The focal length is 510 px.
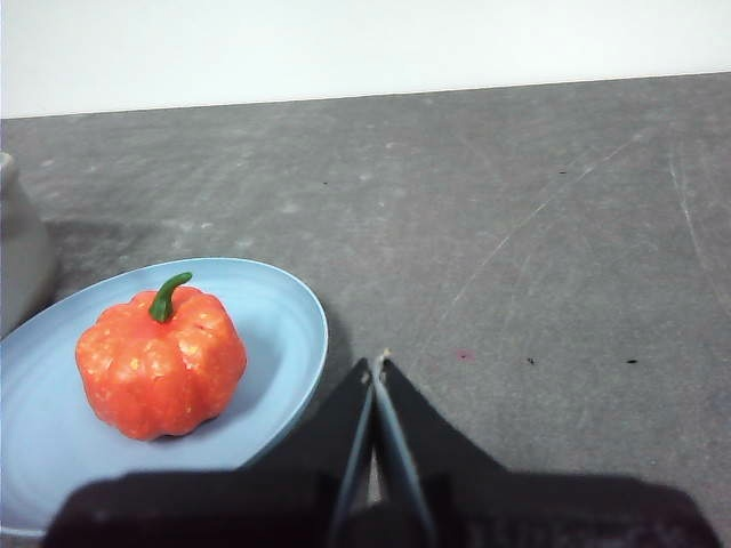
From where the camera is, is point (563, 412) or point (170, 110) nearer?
point (563, 412)

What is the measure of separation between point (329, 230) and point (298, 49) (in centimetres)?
40.3

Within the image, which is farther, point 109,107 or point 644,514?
point 109,107

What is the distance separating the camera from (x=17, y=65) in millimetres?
773

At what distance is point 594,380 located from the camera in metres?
0.274

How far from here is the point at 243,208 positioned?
481 millimetres

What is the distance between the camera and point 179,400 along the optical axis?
0.787 feet

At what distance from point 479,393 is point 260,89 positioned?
0.628m

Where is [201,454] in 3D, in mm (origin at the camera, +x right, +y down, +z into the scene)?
(-86, 91, 257)

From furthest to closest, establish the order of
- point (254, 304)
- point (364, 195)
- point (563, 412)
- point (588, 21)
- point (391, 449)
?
1. point (588, 21)
2. point (364, 195)
3. point (254, 304)
4. point (563, 412)
5. point (391, 449)

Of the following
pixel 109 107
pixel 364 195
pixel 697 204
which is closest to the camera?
pixel 697 204

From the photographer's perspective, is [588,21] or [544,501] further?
[588,21]

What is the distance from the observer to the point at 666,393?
263mm

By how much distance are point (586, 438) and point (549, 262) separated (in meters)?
0.147

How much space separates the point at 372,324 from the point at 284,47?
1.763 ft

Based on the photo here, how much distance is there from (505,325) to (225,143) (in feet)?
1.480

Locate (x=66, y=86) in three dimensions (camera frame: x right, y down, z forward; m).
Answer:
(-0.468, -0.284, 0.786)

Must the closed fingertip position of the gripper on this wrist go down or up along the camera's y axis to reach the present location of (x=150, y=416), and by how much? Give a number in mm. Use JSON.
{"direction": "down", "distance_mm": 41}

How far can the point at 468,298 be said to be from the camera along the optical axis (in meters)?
0.340

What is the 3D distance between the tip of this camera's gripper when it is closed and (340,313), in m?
0.210

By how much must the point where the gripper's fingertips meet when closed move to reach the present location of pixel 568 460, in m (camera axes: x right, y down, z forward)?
(0.089, 0.061, 0.105)

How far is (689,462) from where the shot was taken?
231mm

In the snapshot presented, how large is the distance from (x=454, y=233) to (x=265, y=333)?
0.171m

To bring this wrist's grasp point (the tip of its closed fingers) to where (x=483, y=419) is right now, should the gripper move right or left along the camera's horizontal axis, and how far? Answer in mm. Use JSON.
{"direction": "right", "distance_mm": 55}

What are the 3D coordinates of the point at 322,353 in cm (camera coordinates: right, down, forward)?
(-2.8, 4.3, 27.3)

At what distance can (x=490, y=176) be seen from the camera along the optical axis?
1.591ft

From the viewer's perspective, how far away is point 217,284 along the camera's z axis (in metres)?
0.359
